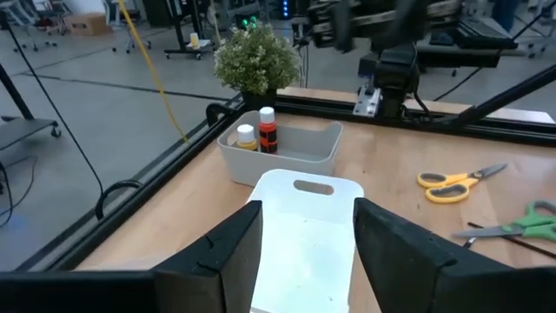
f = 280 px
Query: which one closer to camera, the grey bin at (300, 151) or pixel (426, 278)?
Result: Pixel (426, 278) is closer.
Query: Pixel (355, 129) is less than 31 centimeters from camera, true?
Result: no
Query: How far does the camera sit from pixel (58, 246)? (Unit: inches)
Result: About 57.7 inches.
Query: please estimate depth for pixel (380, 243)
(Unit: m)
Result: About 0.082 meters from the camera.
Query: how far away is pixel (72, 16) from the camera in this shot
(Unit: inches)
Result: Maybe 190.7 inches.
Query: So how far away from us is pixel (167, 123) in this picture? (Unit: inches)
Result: 101.6 inches, roughly.
